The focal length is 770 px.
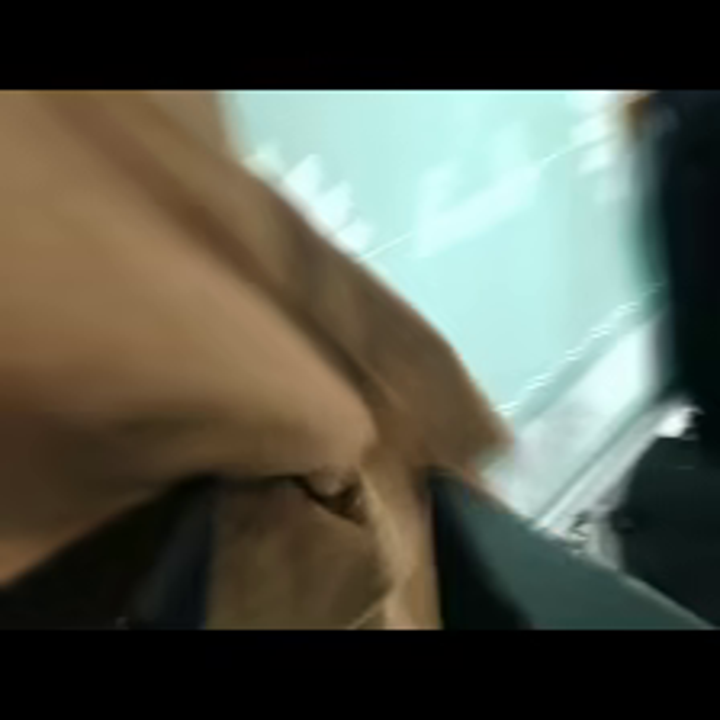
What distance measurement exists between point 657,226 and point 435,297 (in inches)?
8.33

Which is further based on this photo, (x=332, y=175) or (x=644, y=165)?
(x=644, y=165)

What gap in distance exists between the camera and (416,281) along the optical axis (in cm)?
35.1

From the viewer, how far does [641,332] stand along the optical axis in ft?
1.64

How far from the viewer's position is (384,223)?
33.5cm

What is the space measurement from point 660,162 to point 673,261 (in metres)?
0.06

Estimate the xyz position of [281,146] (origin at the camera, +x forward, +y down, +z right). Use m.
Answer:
(0.295, -0.087, -0.021)

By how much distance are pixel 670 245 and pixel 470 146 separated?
19.3 centimetres

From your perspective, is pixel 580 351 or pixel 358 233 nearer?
pixel 358 233

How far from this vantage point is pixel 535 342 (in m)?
0.42

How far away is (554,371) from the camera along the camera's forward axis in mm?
434

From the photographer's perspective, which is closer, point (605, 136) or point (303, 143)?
point (303, 143)

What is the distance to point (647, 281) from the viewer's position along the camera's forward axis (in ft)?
1.64

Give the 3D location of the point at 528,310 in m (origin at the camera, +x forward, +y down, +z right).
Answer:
(0.413, -0.034, 0.103)

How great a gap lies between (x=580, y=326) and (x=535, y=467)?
3.45 inches

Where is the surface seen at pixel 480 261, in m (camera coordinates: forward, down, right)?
(0.381, -0.055, 0.071)

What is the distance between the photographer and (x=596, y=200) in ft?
1.47

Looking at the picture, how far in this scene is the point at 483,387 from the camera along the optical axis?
1.284 feet

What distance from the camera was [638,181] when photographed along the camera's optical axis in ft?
1.57

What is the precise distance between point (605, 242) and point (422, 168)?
16.6 centimetres

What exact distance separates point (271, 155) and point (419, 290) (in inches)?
3.86
